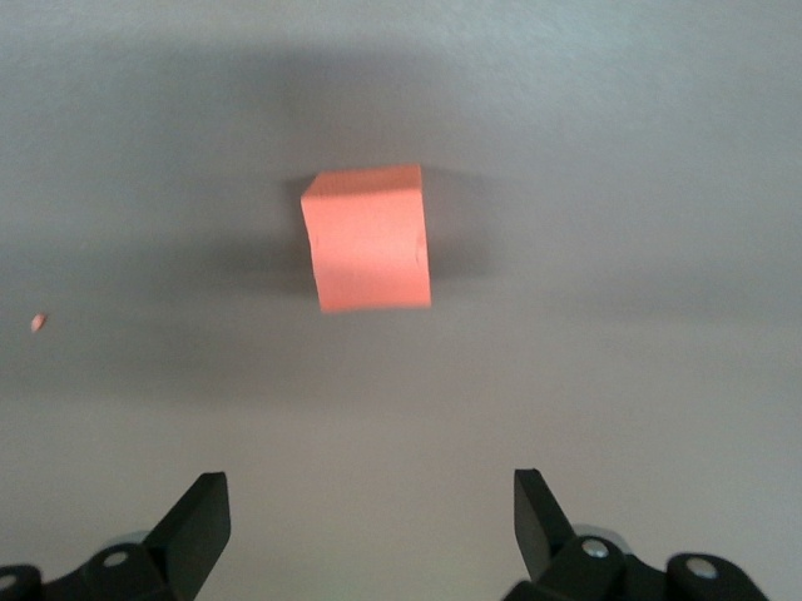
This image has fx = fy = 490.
The real-world width of the orange block is close to 59 mm.
